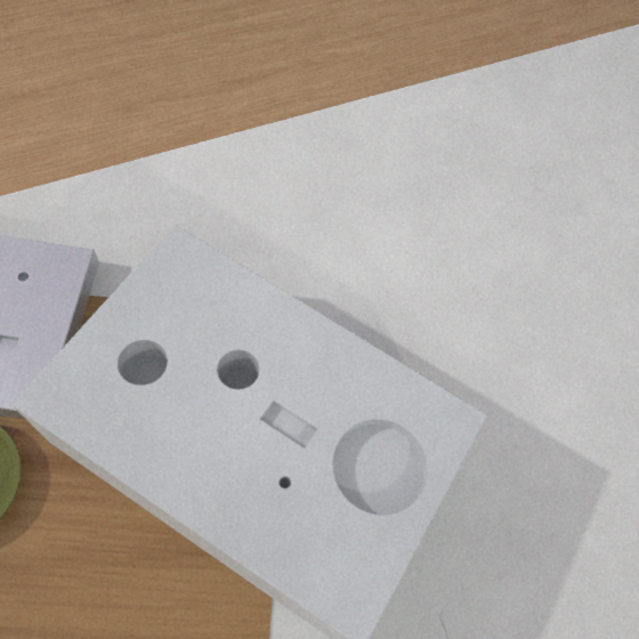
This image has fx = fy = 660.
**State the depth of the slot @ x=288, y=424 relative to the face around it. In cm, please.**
0.4 cm

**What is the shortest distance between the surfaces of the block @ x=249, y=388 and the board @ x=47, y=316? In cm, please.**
0.7 cm

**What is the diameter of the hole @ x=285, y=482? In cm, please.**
0.5 cm

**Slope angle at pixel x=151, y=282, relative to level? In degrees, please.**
0 deg

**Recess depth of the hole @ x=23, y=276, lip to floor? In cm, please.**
0.3 cm

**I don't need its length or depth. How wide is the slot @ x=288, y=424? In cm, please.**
1.0 cm

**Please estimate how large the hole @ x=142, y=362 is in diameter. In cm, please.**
2.1 cm

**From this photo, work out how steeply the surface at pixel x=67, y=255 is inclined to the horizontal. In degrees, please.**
0 deg

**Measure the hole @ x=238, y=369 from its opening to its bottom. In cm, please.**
2.4 cm

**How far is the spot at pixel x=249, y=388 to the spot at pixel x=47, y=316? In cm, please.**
12.7 cm

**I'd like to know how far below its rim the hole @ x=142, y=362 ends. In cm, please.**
2.0 cm

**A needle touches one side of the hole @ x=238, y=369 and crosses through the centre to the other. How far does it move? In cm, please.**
1.9 cm

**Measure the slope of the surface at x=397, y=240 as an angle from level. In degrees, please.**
0 deg

